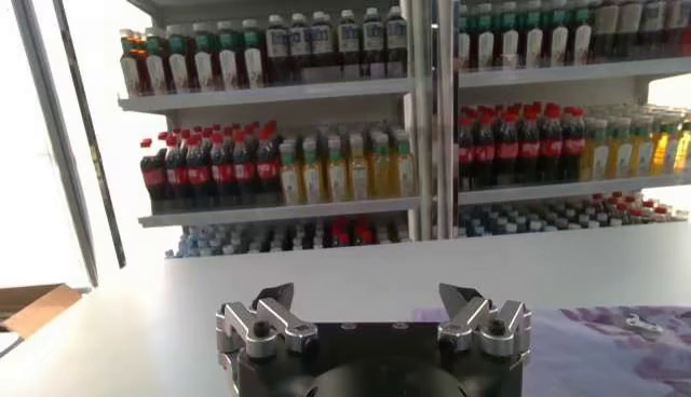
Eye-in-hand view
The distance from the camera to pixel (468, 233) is 1.28 m.
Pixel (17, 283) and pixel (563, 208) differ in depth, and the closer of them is pixel (563, 208).
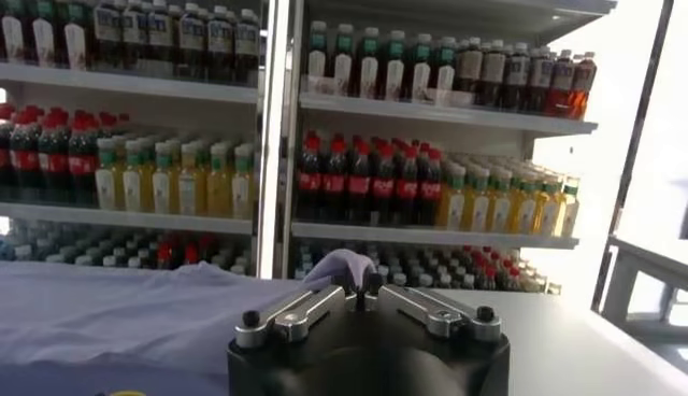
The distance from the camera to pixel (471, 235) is 1.04 m.
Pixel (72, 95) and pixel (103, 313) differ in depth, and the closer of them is pixel (103, 313).
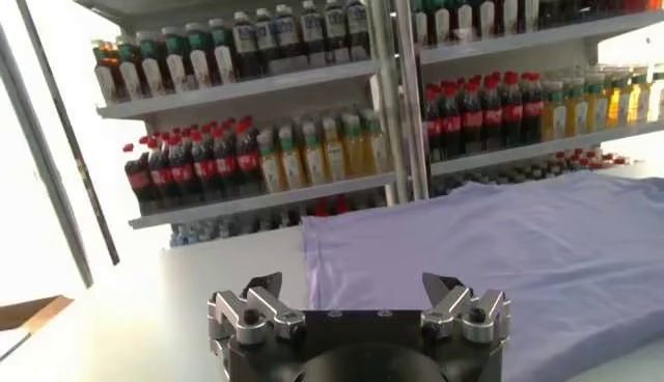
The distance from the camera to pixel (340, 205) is 1.28 m.
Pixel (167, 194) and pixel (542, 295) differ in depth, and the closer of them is pixel (542, 295).
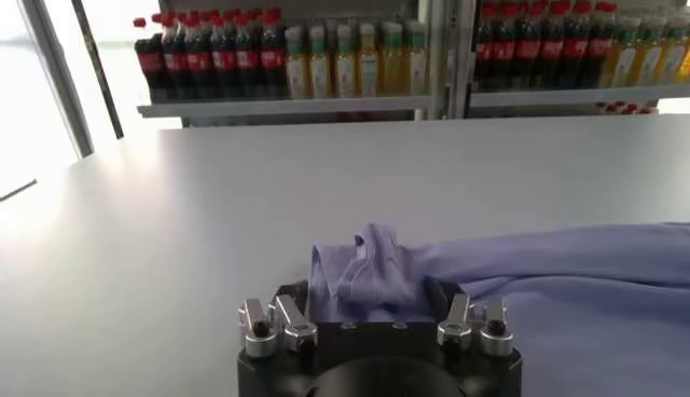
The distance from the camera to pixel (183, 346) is 0.20 m.
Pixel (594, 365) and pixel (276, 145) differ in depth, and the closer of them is pixel (594, 365).
